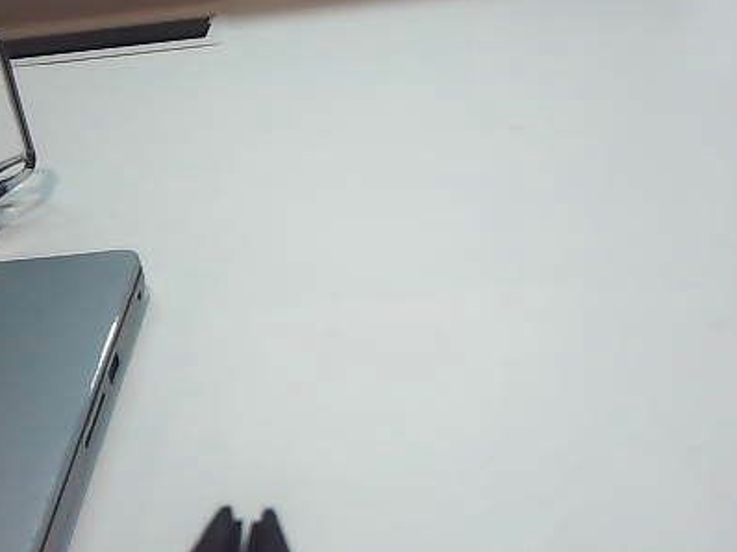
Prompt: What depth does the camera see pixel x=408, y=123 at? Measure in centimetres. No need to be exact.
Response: 48cm

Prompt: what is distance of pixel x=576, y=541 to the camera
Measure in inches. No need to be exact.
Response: 10in

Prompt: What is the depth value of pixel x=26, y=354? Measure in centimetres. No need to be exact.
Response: 32cm

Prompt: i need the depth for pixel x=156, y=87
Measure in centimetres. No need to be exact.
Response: 56cm

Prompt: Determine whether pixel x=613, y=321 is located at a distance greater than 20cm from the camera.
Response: yep

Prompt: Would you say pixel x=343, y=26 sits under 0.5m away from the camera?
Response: nope

